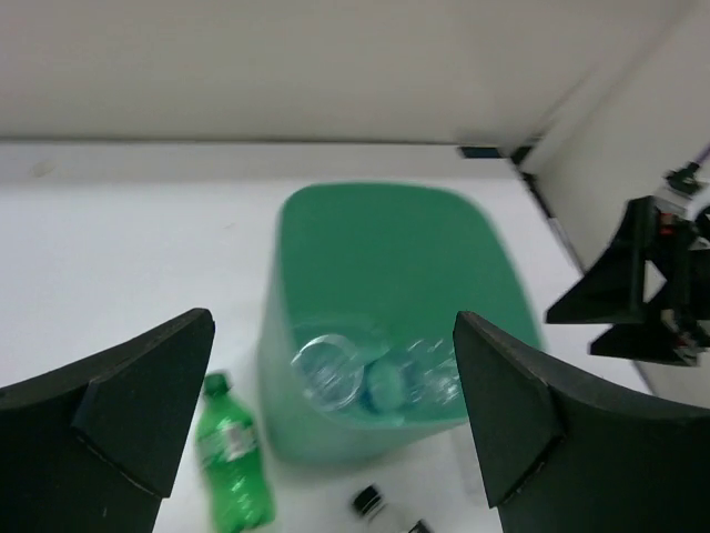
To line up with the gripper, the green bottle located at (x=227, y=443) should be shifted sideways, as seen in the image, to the right.
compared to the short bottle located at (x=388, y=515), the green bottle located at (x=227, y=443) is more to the left in this shot.
